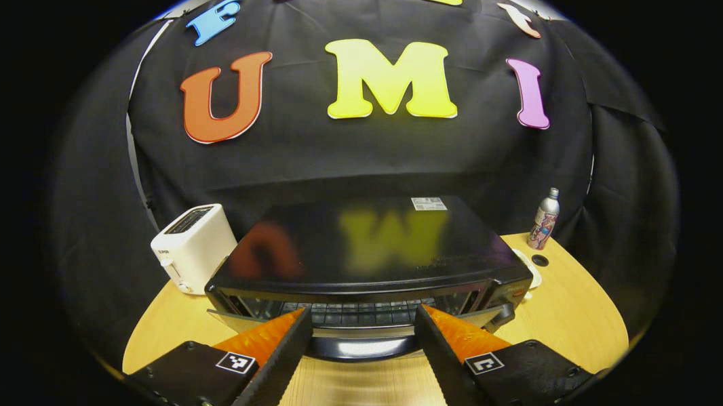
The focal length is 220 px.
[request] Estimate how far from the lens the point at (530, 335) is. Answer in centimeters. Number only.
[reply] 21.6
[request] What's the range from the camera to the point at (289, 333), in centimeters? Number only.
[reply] 9.6
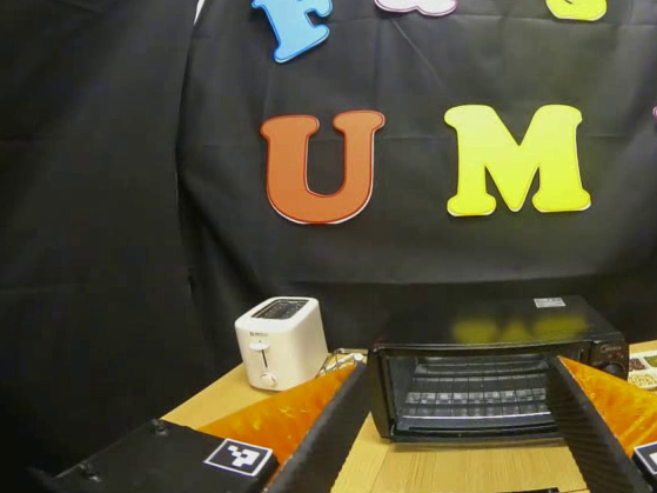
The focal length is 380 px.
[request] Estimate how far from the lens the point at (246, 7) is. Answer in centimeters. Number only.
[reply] 92.9
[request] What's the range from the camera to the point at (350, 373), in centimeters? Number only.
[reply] 14.6
